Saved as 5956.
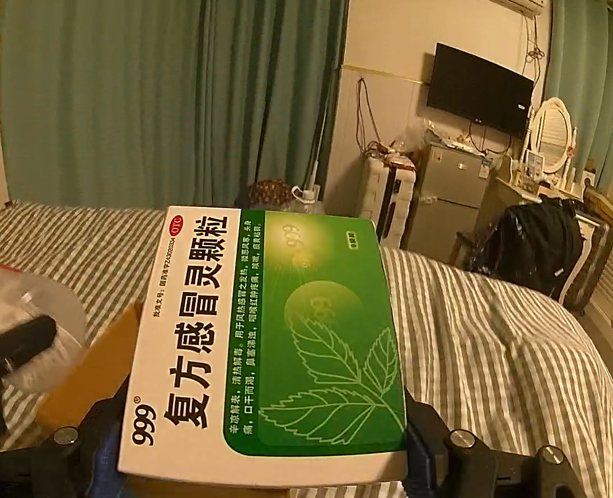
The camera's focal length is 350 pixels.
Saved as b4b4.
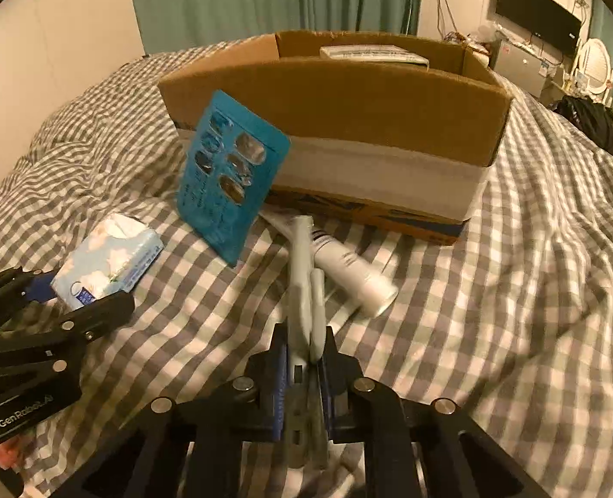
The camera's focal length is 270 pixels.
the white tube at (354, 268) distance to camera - 0.15 m.
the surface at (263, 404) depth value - 0.07 m.
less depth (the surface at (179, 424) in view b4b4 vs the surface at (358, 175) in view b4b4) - The surface at (179, 424) in view b4b4.
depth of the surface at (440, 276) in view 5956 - 0.64 m.
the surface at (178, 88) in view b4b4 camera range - 0.14 m.
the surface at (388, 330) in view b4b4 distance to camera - 0.14 m.
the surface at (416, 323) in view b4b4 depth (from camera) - 0.14 m.
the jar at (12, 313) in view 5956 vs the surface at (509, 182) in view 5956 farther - The surface at (509, 182) in view 5956.
